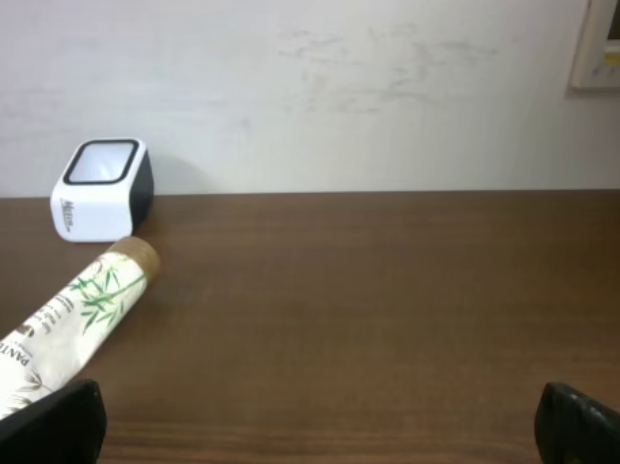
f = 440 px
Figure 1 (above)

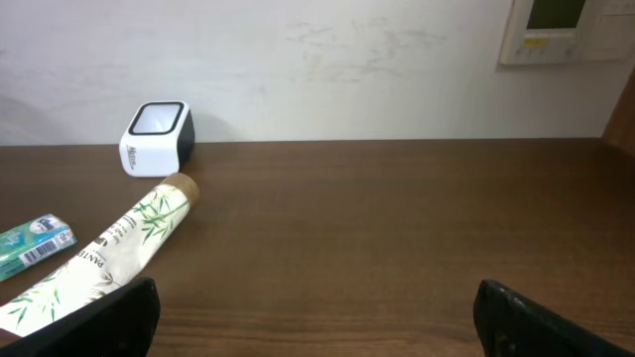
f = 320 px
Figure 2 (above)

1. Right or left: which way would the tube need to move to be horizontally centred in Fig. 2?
Right
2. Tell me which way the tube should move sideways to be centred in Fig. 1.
Right
